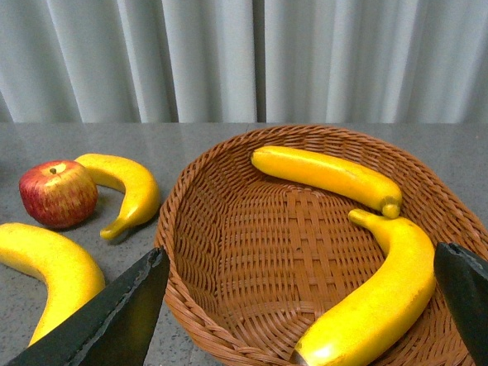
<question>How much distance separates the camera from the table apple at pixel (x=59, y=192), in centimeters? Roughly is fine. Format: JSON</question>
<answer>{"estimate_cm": 34}</answer>
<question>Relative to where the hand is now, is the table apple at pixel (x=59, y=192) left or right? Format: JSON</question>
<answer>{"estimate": "left"}</answer>
